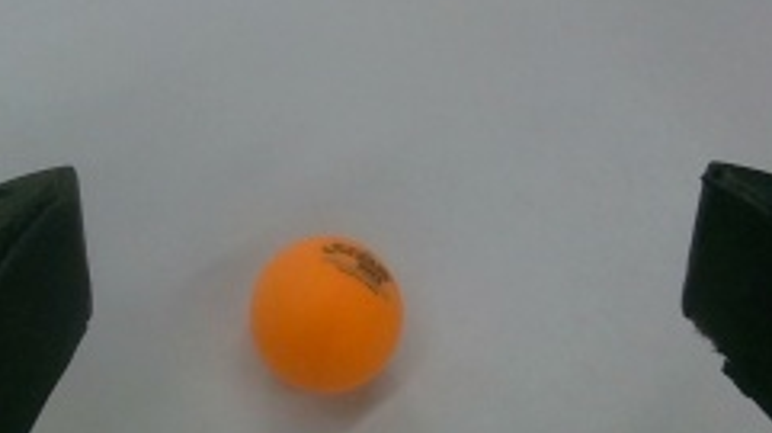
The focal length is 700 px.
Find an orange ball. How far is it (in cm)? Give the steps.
Position in the image: (328, 312)
Opposite edges: (326, 235), (326, 396)
Apparent size = 396 - 235 = 161 px
Real size: about 4.0 cm
Distance = focal length * real size / apparent size = 700 * 4.0 / 161 = 17.4 cm
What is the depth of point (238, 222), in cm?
21.9
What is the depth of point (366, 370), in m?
0.174
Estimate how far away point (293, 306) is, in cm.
16.8
